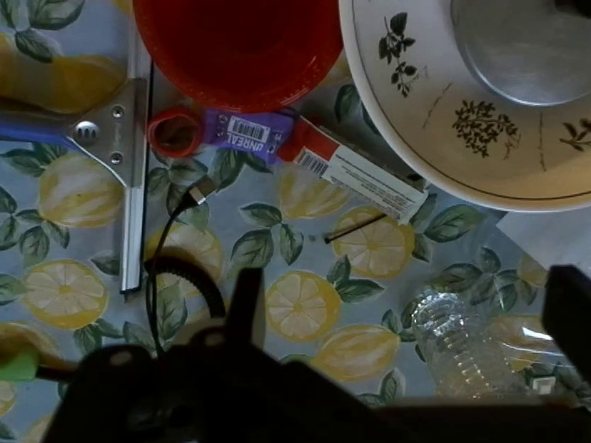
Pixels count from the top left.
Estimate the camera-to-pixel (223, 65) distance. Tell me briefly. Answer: Depth: 40.1 cm.
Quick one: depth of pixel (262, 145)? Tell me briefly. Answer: 43.5 cm or so.
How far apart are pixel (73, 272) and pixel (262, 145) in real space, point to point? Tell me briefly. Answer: Close to 21.5 cm.
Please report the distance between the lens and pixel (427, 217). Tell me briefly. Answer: About 47.9 cm from the camera.
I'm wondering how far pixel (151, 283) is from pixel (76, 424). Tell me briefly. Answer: About 41.0 cm.
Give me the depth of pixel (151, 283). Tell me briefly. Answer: The depth is 48.8 cm.
